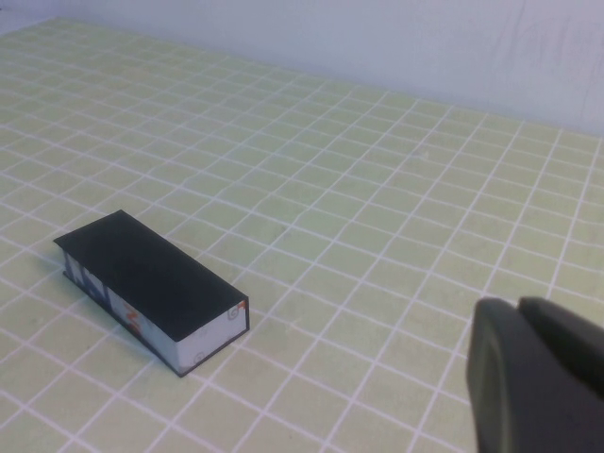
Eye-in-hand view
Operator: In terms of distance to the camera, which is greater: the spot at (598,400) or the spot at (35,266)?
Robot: spot at (35,266)
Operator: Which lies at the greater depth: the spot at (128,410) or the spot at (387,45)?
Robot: spot at (387,45)
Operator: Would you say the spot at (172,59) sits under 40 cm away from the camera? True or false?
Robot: False
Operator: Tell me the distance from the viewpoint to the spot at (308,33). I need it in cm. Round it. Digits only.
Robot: 85
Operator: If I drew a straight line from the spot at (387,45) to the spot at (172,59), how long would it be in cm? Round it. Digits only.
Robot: 34
